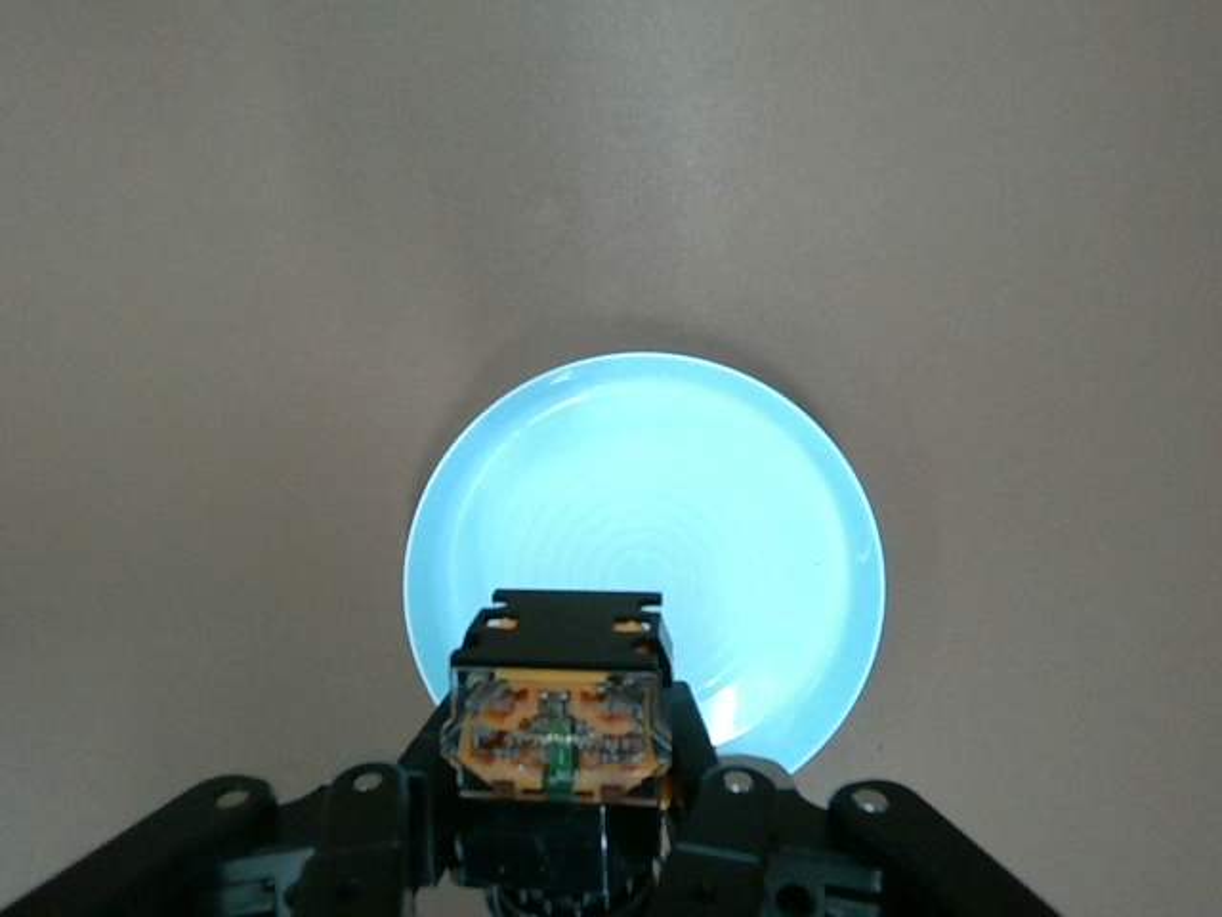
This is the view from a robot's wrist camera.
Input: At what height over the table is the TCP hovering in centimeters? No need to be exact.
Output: 14
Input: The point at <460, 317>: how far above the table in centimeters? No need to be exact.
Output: 0
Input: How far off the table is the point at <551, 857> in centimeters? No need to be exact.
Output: 19
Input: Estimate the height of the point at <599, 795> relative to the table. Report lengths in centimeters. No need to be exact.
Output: 19
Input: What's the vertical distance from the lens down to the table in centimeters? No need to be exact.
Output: 30
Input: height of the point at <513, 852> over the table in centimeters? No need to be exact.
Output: 19
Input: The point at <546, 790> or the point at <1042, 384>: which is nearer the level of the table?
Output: point at <1042, 384>
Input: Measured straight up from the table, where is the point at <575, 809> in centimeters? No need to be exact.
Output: 19
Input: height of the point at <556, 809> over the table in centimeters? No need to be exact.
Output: 19
